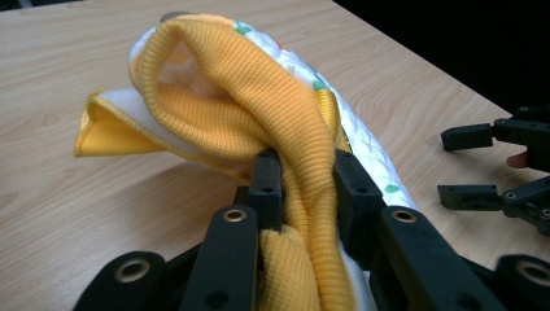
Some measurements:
depth of the spot at pixel (372,227)
A) 7.2 cm
B) 10.6 cm
A
Along the viewing direction, how far away is the quilted cloth at pixel (260,84)?
A) 5.1 cm
B) 8.9 cm
B
What's the camera's distance to the spot at pixel (258,113)?
A) 9.0 cm
B) 4.5 cm
C) 1.1 cm
D) 2.2 cm
A
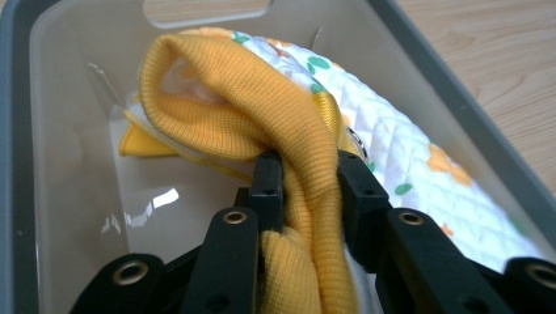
depth of the grey plastic bin at pixel (59,151)
A) 20.8 cm
B) 12.0 cm
B
Along the viewing direction, how far away is the spot at pixel (345,258)?
A) 1.7 cm
B) 3.5 cm
C) 7.4 cm
C
What's the camera's distance to the spot at pixel (74,114)?
A) 28.4 cm
B) 14.7 cm
B
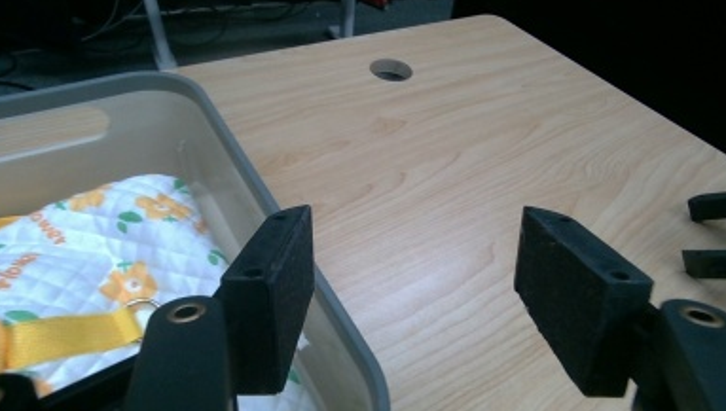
depth of the yellow strap at pixel (61,336)
A) 36.0 cm
B) 19.3 cm
B
Along the viewing direction, how far away is the spot at pixel (69,171)?
A) 75.2 cm
B) 27.2 cm
C) 16.3 cm
D) 45.2 cm
B
What's the camera's distance to the spot at pixel (615,358)?
A) 3.9 cm
B) 7.0 cm
B
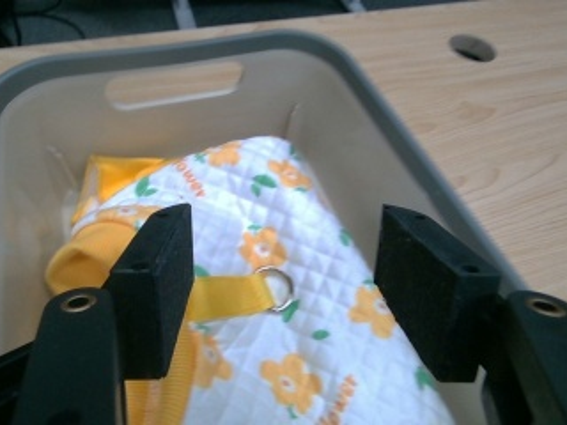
depth of the white quilted garment at pixel (325,264)
A) 9.6 cm
B) 45.9 cm
C) 21.0 cm
D) 4.4 cm
C
Along the viewing direction, how far away is the grey plastic bin at pixel (165,54)?
A) 11.0 cm
B) 20.7 cm
B
What's the camera's distance to the spot at pixel (142,303)?
A) 3.7 cm
B) 1.1 cm
C) 2.0 cm
D) 6.9 cm
D
